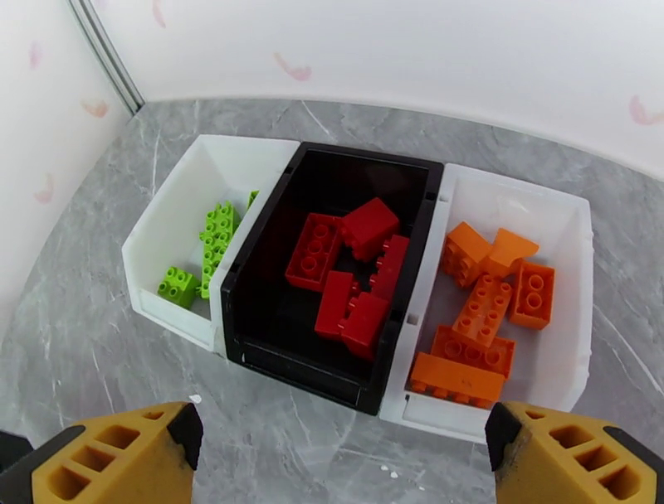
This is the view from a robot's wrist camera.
range to the black tray at 299,365 (millimeters):
225
farther one between point 158,28 and point 403,447:
point 158,28
the orange bricks at 490,312 distance from lens (millimeters):
235
